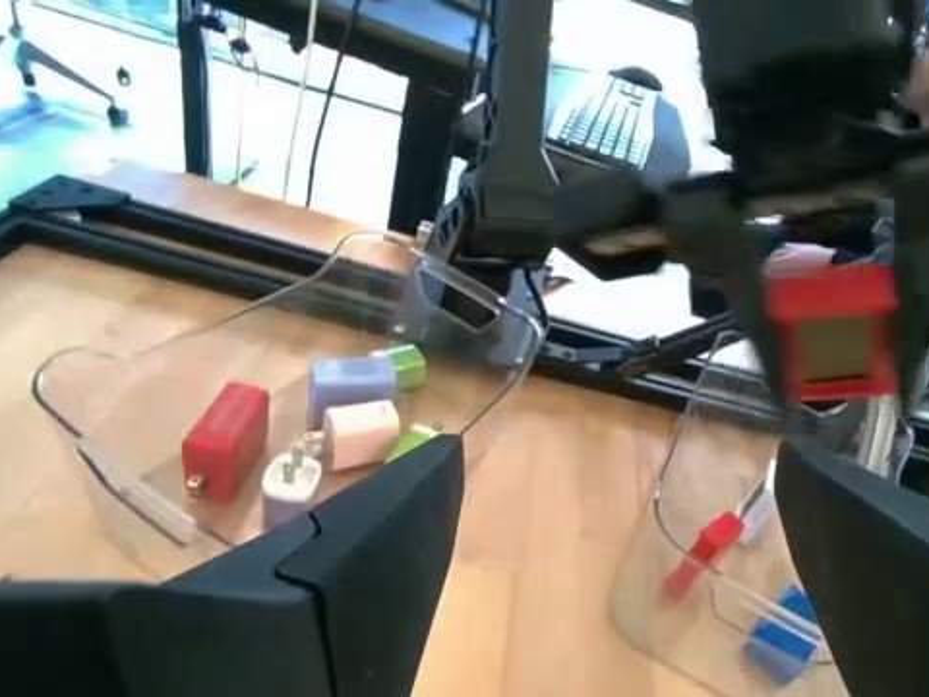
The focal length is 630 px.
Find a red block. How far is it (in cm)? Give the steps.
Pixel: (225, 442)
Endpoints: (191, 492), (261, 390)
Size in pixels = sqrt((261 - 191)^2 + (492 - 390)^2) = 124 px
Real size: about 7.2 cm
Depth = focal length * real size / size in pixels = 630 * 7.2 / 124 = 36.6 cm
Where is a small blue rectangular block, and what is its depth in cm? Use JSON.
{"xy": [779, 649], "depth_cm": 38.3}
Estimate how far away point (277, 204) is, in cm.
64.7
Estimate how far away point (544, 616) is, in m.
0.39
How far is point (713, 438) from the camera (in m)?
0.58
